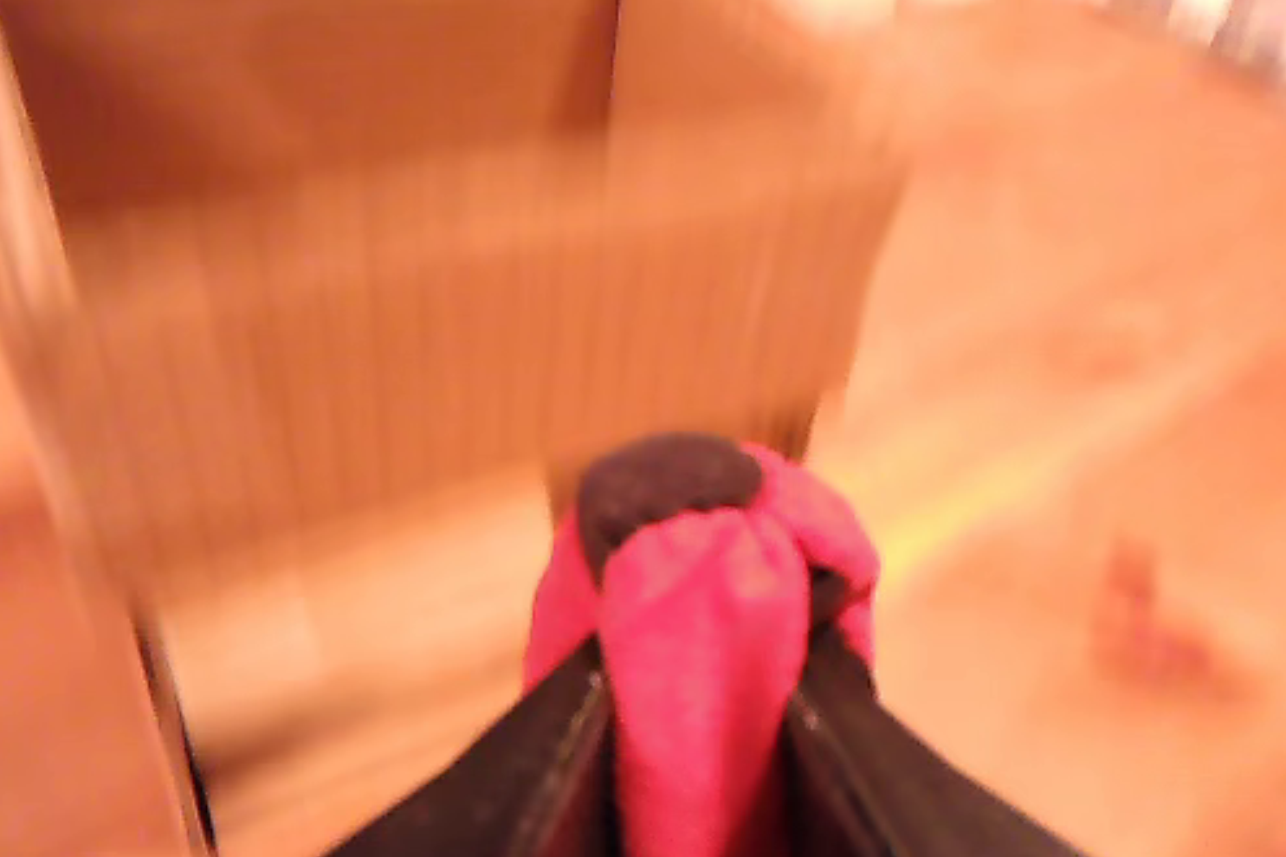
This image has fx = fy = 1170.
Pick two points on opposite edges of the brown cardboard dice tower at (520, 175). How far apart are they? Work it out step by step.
Actual size ~ 14.3 cm
Endpoints: (4, 273), (846, 114)
Size in pixels = sqrt((846 - 4)**2 + (273 - 114)**2) = 857 px
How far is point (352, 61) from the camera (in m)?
0.265
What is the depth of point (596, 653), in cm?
11.9
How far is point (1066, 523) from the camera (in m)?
0.384
